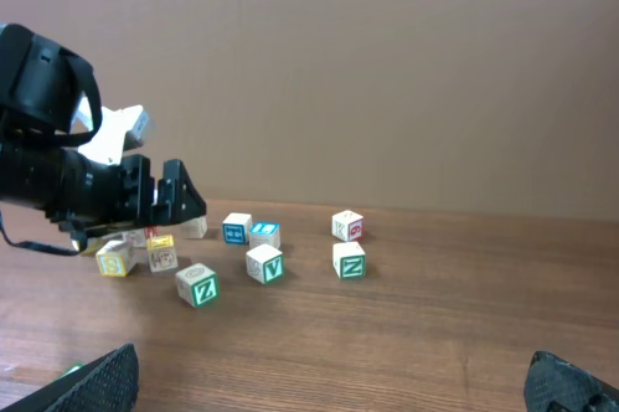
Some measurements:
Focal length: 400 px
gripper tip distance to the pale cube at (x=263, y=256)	358 millimeters
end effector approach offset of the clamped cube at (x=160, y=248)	336 millimeters
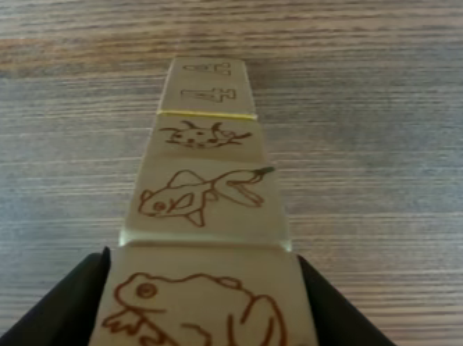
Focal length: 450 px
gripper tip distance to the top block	68 millimeters
